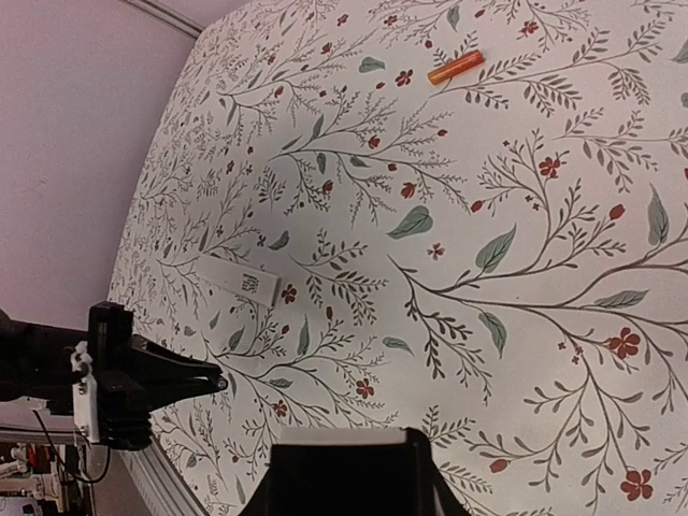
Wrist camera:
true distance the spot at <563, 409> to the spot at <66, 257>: 0.84 m
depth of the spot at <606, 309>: 0.15 m
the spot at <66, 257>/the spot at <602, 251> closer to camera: the spot at <602, 251>
